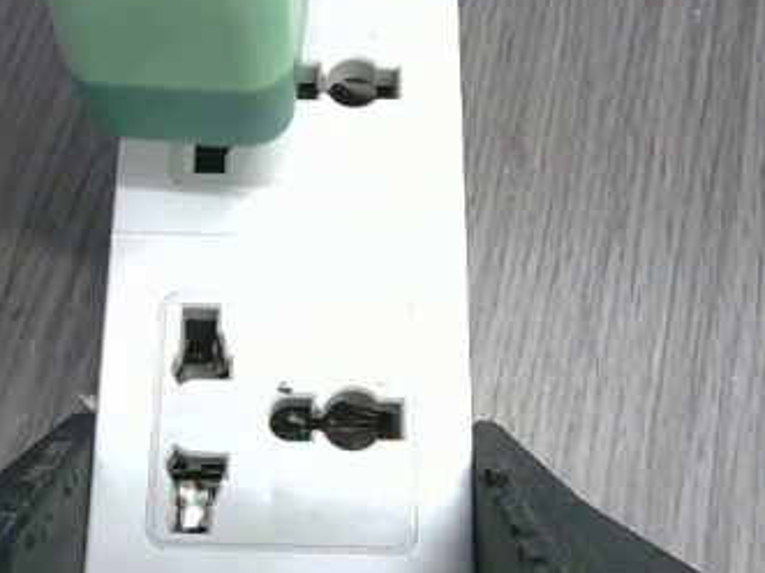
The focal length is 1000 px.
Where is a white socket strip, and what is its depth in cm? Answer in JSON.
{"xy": [276, 523], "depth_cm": 12.3}
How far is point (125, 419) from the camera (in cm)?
12.8
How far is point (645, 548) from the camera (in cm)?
9.6
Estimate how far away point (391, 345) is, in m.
0.131
